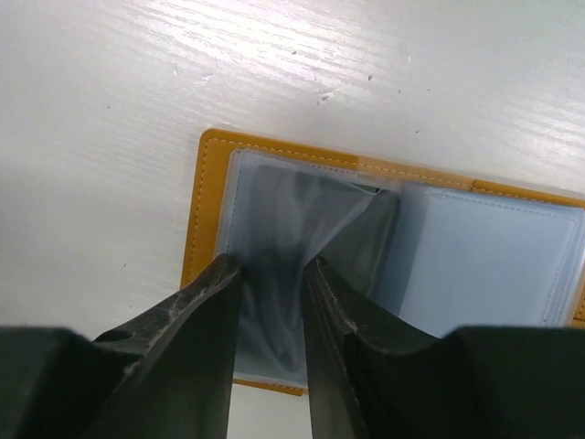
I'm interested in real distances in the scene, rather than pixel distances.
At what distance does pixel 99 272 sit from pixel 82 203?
29 millimetres

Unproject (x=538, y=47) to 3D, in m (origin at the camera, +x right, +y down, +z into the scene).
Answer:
(0.085, -0.060, 0.138)

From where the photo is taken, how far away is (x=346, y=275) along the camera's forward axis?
0.151m

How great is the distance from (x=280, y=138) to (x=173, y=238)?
58 mm

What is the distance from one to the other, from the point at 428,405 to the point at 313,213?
0.113m

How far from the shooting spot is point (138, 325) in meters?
0.079

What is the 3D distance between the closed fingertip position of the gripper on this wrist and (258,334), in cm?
3.2

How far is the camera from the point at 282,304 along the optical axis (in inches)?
6.18

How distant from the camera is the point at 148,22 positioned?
137mm

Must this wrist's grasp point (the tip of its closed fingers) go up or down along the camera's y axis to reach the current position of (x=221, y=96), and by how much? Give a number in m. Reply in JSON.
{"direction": "up", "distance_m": 0.063}

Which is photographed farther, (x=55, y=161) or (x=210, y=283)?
(x=55, y=161)

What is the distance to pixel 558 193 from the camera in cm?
15.1

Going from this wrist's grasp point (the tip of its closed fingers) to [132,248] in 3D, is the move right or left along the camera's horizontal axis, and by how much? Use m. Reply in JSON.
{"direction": "left", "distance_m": 0.057}

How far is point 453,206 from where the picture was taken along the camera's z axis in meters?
0.135

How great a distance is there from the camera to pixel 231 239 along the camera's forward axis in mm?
154

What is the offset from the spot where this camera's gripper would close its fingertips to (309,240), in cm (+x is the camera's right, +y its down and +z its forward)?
(1.5, -1.0, 0.1)

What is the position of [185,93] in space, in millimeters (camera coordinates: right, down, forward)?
(-39, -46, 143)

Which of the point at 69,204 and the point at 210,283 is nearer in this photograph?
the point at 210,283

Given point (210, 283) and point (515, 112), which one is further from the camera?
point (515, 112)

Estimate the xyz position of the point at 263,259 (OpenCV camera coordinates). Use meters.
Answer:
(-0.011, 0.015, 0.154)

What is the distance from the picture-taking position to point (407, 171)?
0.149m

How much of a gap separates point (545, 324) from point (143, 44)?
177mm

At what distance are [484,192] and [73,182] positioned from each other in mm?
159

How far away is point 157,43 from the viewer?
0.454 feet

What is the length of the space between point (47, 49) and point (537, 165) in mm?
185
